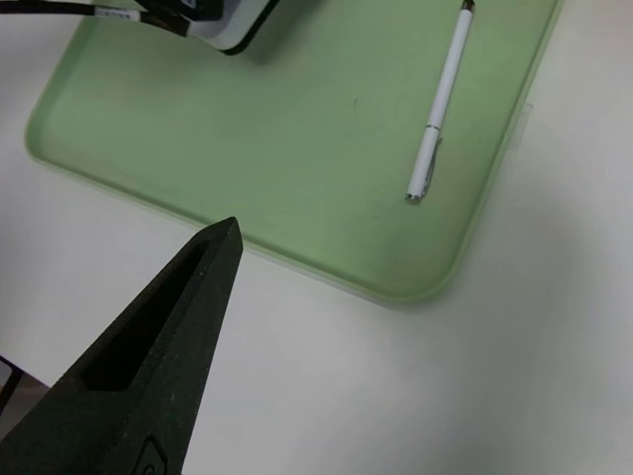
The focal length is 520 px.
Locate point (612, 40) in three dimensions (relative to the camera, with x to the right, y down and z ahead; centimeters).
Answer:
(17.2, -11.5, 28.1)

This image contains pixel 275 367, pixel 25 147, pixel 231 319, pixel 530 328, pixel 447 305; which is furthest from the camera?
pixel 25 147

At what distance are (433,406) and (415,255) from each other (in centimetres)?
8.5

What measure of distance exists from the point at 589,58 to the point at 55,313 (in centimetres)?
40.1

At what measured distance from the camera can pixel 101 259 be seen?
400 mm

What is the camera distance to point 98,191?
42.2 cm

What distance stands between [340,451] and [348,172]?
166 mm

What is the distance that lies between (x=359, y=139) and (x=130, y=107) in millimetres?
203

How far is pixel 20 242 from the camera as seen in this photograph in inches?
17.43

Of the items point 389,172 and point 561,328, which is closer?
point 561,328

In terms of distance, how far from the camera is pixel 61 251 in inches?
16.53

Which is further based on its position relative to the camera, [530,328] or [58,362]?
[58,362]

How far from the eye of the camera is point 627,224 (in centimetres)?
24.9

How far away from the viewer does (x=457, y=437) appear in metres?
0.256

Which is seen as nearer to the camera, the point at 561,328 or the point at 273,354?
the point at 561,328

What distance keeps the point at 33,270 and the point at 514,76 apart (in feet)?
1.234

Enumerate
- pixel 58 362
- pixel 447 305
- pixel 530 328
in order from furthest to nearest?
pixel 58 362
pixel 447 305
pixel 530 328

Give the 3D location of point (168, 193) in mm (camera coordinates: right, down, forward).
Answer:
(-104, -31, 389)

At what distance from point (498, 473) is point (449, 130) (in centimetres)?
19.4

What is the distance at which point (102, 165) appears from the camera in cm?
42.6

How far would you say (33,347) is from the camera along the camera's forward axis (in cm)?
40.4

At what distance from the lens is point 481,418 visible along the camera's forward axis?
0.254 m

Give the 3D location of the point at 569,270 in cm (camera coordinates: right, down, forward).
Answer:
(13.3, 1.7, 25.5)
